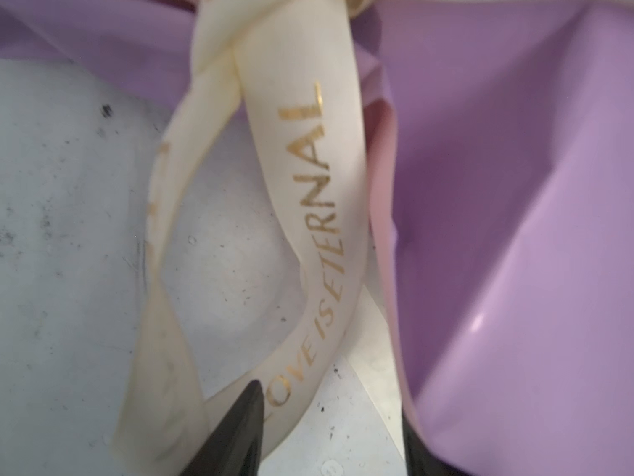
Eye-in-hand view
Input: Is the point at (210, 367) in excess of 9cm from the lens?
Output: yes
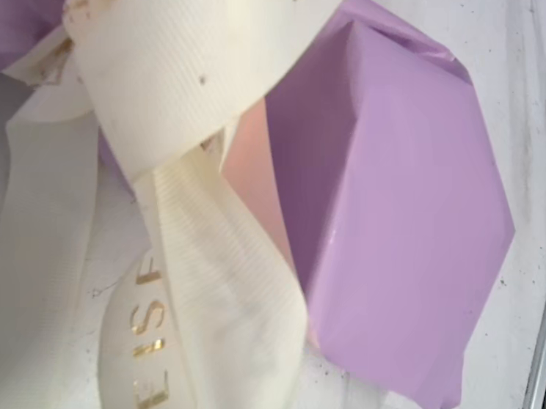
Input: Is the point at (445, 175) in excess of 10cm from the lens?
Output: yes
